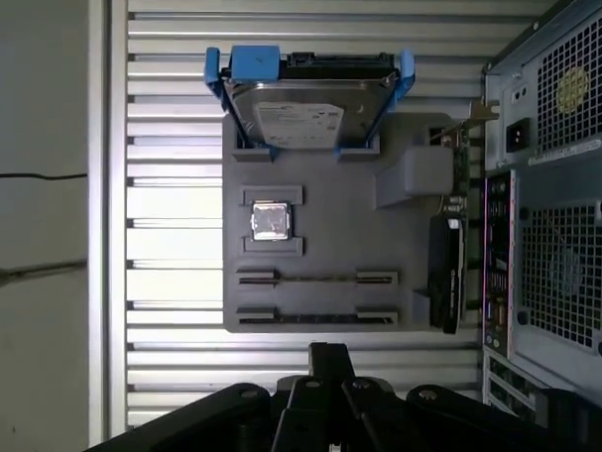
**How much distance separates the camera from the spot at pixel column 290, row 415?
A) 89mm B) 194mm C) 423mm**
A

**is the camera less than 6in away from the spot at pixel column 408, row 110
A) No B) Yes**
A

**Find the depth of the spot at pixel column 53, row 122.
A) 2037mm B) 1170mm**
B

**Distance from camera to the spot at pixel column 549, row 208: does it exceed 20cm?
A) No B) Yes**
B

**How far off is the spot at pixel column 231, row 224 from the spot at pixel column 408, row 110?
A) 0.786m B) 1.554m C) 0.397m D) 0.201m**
D

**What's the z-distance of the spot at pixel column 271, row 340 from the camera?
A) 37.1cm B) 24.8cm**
A

